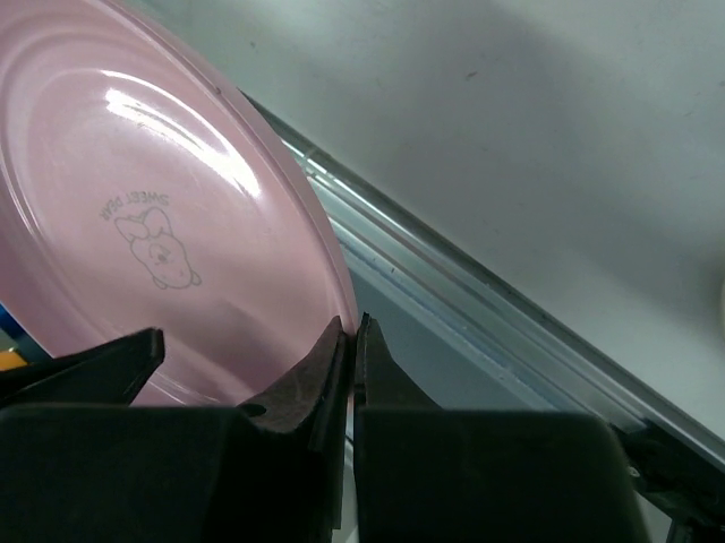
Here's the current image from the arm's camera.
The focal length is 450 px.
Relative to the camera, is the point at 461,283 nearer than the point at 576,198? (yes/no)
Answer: no
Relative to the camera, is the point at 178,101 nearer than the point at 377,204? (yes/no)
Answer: yes
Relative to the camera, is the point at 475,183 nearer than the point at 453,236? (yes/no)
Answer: yes
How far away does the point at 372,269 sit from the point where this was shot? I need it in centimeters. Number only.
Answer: 38.1
